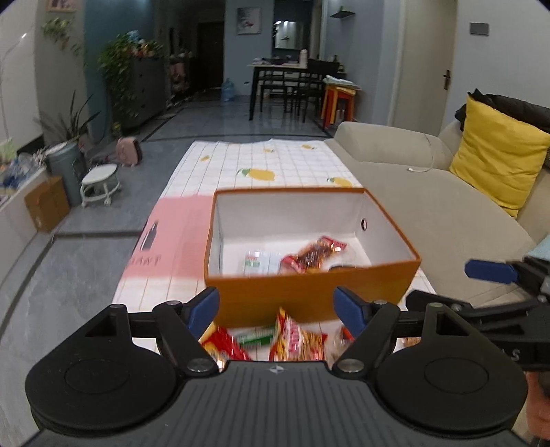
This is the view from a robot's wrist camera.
the beige sofa at x=429, y=192/pixel x=410, y=221 closer to camera: pixel x=410, y=221
which farther the lemon-print tablecloth at x=258, y=161 vs the white-and-green packet at x=258, y=263: the lemon-print tablecloth
less depth (pixel x=328, y=200 vs pixel x=86, y=183): pixel x=328, y=200
